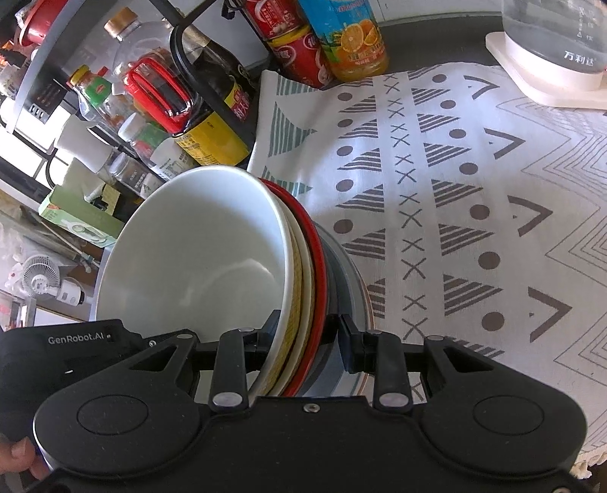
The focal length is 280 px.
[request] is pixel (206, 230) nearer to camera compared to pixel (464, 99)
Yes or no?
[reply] yes
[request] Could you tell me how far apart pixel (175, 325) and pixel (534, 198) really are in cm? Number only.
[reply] 30.0
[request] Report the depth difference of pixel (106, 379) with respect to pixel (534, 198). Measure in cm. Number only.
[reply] -12.9
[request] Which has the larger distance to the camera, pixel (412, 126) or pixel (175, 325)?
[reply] pixel (412, 126)
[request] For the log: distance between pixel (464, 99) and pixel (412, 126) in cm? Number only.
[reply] 7.4
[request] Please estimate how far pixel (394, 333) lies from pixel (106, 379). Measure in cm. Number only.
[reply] 18.6
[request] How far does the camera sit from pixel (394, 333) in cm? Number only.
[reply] 19.8
